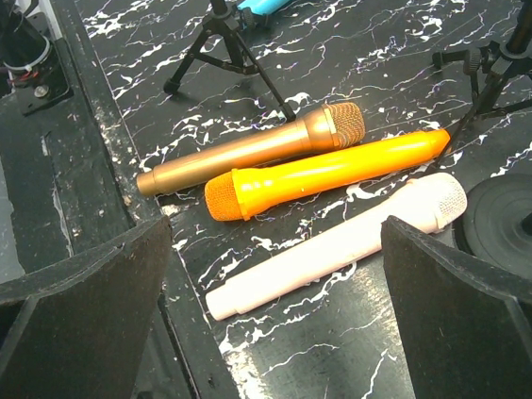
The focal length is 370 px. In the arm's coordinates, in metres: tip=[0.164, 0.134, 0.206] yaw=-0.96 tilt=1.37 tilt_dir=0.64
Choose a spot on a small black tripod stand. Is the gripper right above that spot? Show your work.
Small black tripod stand: at (225, 24)
Going straight down, the gripper lands at: (310, 308)
Offset right in the image ≈ -0.064 m
Offset up in the image ≈ 0.255 m
Image right, in the arm's axes = (cos(yaw), sin(yaw)) = (cos(-0.96), sin(-0.96)) = (0.574, -0.819)
Image up, in the arm's axes = (-sin(yaw), cos(yaw)) = (0.819, 0.574)
Move = offset right · image right + offset up · image up = -0.064 · (0.574, -0.819) + 0.255 · (0.819, 0.574) = (0.172, 0.199) m
Goal = tip + move = (0.164, 0.134) + (0.172, 0.199) = (0.336, 0.333) m
Length of the move = √(0.172² + 0.199²) = 0.263 m
Lined up (within 0.02 m)? 0.263 ≥ 0.02, so no
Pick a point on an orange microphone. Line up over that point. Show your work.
Orange microphone: at (241, 193)
Going straight down, the gripper lands at: (310, 308)
Offset right in the image ≈ -0.053 m
Offset up in the image ≈ 0.091 m
Image right, in the arm's axes = (cos(yaw), sin(yaw)) = (cos(-0.96), sin(-0.96)) = (0.574, -0.819)
Image up, in the arm's axes = (-sin(yaw), cos(yaw)) = (0.819, 0.574)
Move = offset right · image right + offset up · image up = -0.053 · (0.574, -0.819) + 0.091 · (0.819, 0.574) = (0.044, 0.096) m
Goal = tip + move = (0.164, 0.134) + (0.044, 0.096) = (0.208, 0.230) m
Length of the move = √(0.044² + 0.096²) = 0.106 m
Lined up before moving (within 0.02 m)? 0.106 ≥ 0.02, so no
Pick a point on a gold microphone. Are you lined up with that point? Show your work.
Gold microphone: at (332, 127)
Going straight down, the gripper lands at: (310, 308)
Offset right in the image ≈ 0.031 m
Offset up in the image ≈ 0.154 m
Image right, in the arm's axes = (cos(yaw), sin(yaw)) = (cos(-0.96), sin(-0.96)) = (0.574, -0.819)
Image up, in the arm's axes = (-sin(yaw), cos(yaw)) = (0.819, 0.574)
Move = offset right · image right + offset up · image up = 0.031 · (0.574, -0.819) + 0.154 · (0.819, 0.574) = (0.144, 0.063) m
Goal = tip + move = (0.164, 0.134) + (0.144, 0.063) = (0.308, 0.197) m
Length of the move = √(0.144² + 0.063²) = 0.157 m
Lined up (within 0.02 m)? 0.157 ≥ 0.02, so no
